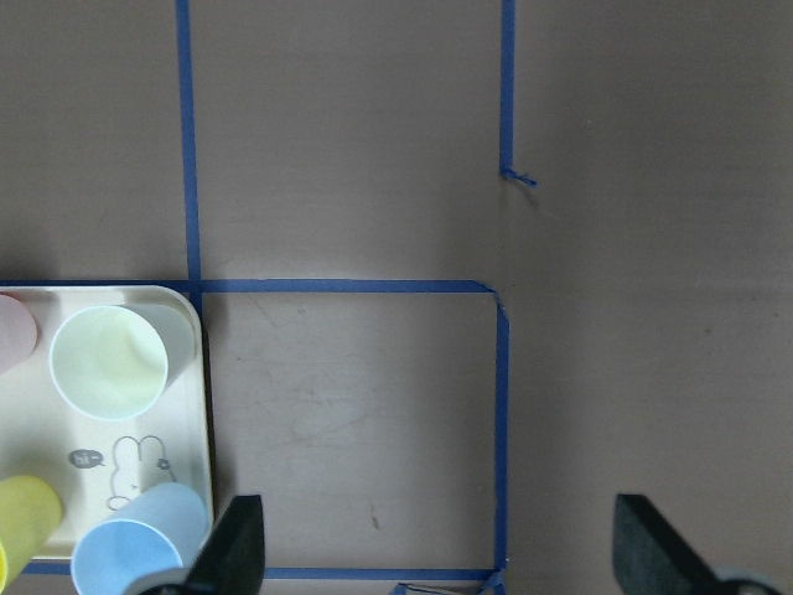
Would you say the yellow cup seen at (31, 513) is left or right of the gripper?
Left, no doubt.
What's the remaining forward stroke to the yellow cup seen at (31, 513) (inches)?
10.0 in.
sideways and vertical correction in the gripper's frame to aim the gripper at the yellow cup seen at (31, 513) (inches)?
It's 11.5 in to the left and 5.3 in down.
